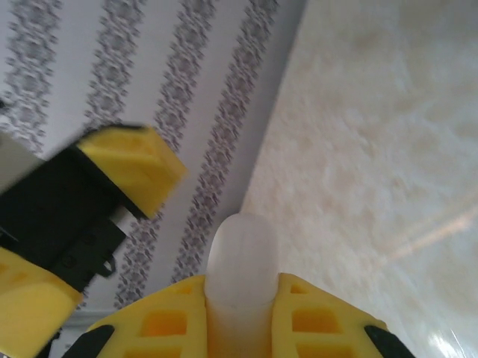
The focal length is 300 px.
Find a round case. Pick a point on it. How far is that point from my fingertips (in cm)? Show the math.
Where the fingertips would meet: pixel (241, 293), depth ~ 9.3 cm
Round case: pixel (241, 253), depth ~ 8.1 cm
Ahead = object depth - fingertip depth = 8.1 - 9.3 = -1.2 cm
Right of the fingertips ~ 0.0 cm
Down from the fingertips ~ -1.6 cm
Total distance = sqrt(ahead**2 + right**2 + down**2) = sqrt((-1.2)**2 + 0.0**2 + (-1.6)**2) = 2.0 cm
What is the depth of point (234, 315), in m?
0.072
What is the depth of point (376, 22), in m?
0.414
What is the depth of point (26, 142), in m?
0.577
